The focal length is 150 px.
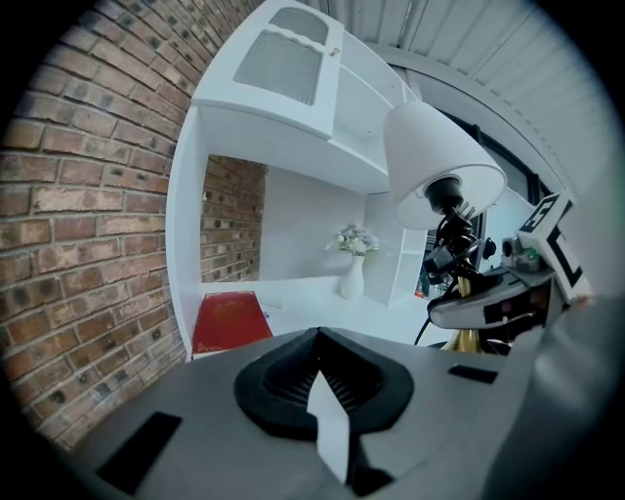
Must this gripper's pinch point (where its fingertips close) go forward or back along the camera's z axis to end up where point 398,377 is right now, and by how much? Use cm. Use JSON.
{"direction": "back", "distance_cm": 6.9}

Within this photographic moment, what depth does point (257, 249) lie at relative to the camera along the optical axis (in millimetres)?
992

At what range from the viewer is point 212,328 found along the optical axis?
0.904 ft

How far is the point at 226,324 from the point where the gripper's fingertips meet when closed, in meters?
0.314

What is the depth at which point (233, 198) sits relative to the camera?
66.1 cm

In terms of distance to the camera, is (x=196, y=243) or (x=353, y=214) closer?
(x=196, y=243)

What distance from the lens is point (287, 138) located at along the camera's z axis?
0.966 feet

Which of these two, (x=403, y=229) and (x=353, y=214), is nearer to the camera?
(x=403, y=229)

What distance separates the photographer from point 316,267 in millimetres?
1041

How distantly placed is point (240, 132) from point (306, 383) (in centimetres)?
44.5

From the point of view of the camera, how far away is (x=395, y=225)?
1.846ft

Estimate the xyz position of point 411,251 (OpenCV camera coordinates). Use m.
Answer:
(0.455, -0.010, 0.626)

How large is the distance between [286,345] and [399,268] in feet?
2.856

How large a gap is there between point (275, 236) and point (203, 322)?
0.789 m

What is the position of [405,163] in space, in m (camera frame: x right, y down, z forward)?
(0.098, -0.098, 0.131)

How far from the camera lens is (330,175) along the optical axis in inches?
20.05

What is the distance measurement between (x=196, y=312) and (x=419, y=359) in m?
0.457

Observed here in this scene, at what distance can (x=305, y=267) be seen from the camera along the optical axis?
104.6cm

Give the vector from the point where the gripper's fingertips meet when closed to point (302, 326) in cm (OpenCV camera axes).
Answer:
(-4.7, 16.4, 30.1)

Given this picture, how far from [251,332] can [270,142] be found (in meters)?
0.460

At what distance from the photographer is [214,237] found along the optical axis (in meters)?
0.579

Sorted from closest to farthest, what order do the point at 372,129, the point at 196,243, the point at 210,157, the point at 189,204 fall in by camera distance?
the point at 189,204 < the point at 196,243 < the point at 210,157 < the point at 372,129

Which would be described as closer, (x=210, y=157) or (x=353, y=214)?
(x=210, y=157)

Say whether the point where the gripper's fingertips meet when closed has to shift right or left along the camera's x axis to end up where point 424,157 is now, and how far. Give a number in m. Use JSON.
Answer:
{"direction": "right", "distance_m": 0.097}

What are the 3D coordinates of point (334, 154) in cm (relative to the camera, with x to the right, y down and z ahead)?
(5.2, -26.9, 35.5)

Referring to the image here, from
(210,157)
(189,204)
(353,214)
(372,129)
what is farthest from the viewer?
(353,214)

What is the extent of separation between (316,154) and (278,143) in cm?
10.8
